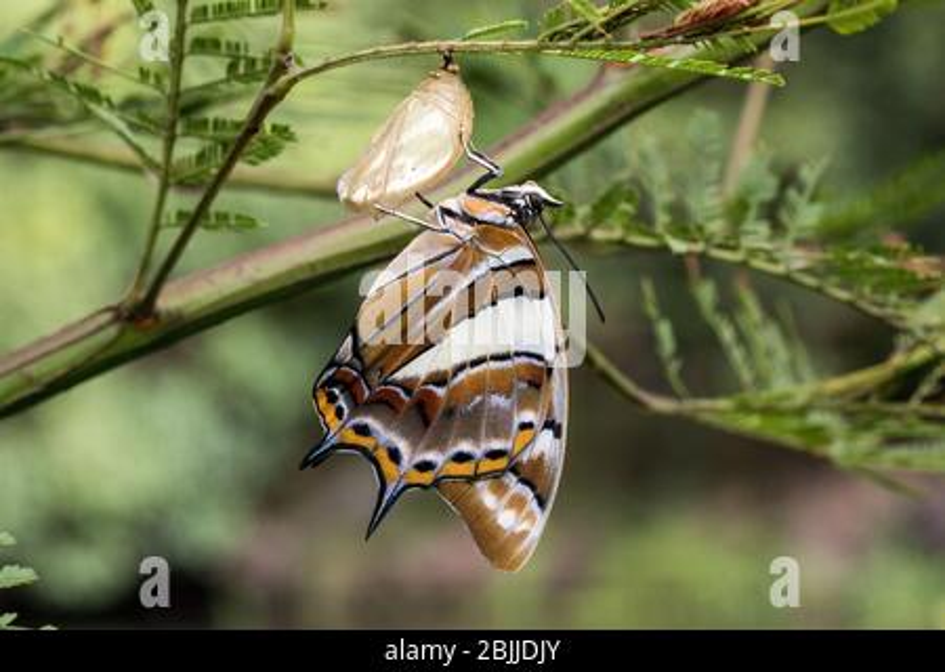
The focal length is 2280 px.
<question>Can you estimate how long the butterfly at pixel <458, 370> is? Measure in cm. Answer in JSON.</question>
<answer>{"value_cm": 4.8}</answer>
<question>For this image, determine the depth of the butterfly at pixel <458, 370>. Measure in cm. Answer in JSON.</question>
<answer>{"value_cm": 27.0}</answer>
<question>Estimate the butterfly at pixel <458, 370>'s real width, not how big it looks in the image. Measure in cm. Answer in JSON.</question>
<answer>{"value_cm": 2.8}</answer>
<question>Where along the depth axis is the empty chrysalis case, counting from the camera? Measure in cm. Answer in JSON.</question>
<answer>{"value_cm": 23.1}</answer>
